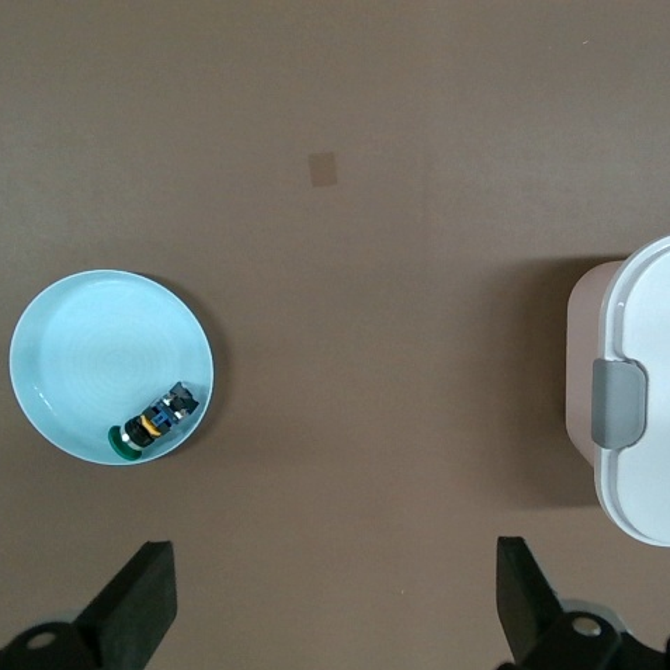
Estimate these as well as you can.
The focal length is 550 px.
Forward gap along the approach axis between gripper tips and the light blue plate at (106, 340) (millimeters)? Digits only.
351

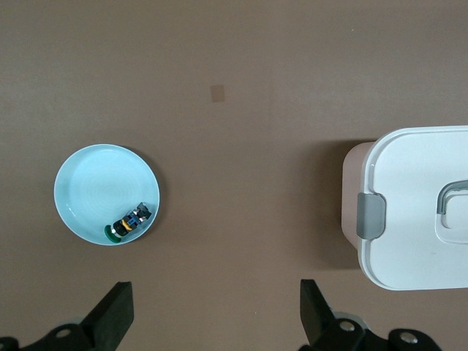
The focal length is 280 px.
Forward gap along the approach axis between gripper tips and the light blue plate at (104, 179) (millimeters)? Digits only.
353

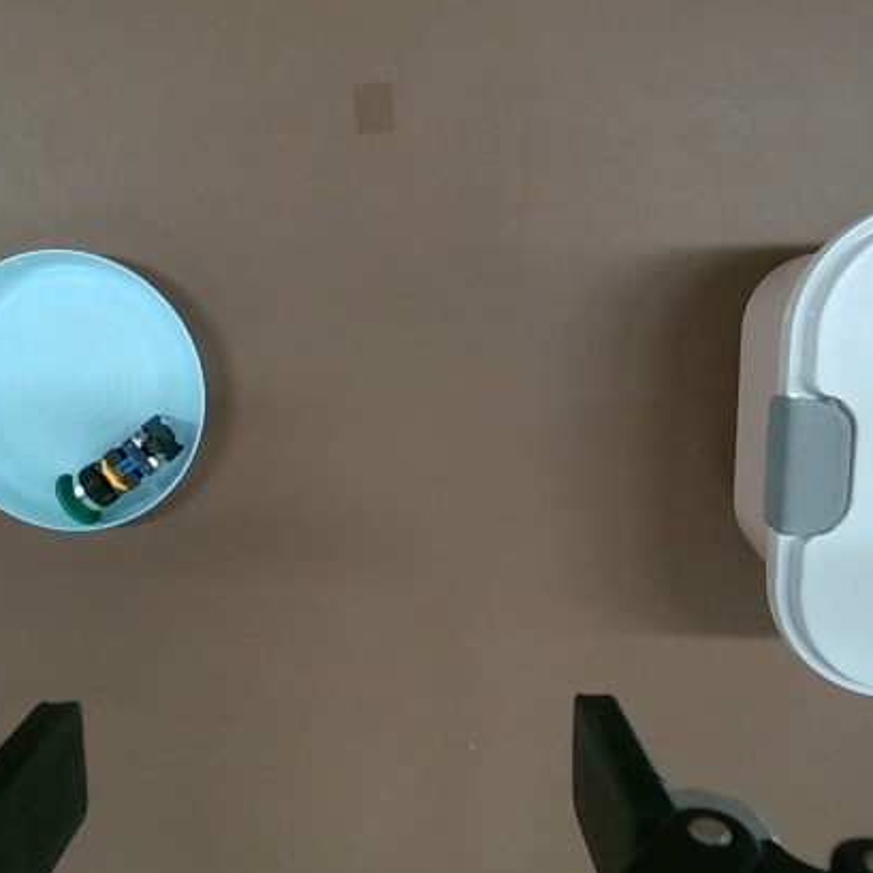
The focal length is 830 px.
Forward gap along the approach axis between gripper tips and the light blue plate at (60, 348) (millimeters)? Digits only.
387

